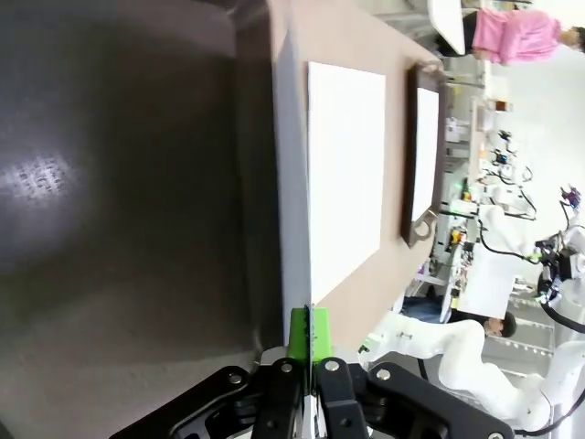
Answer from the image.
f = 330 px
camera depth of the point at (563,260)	56 cm
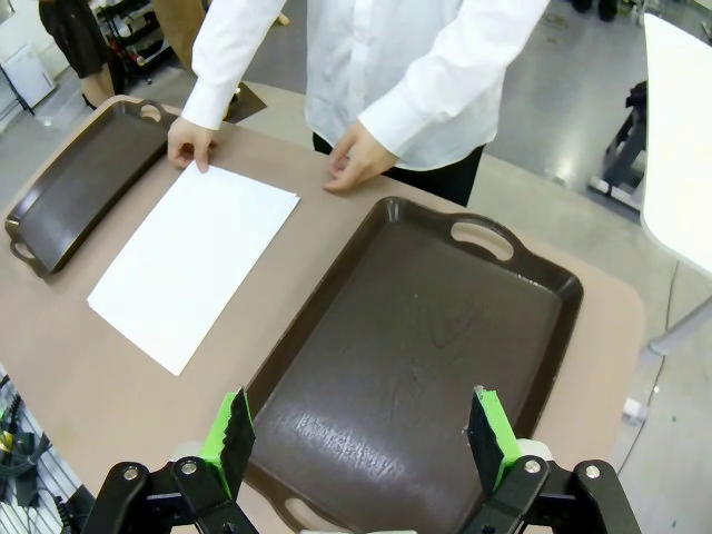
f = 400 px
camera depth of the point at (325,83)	61 cm
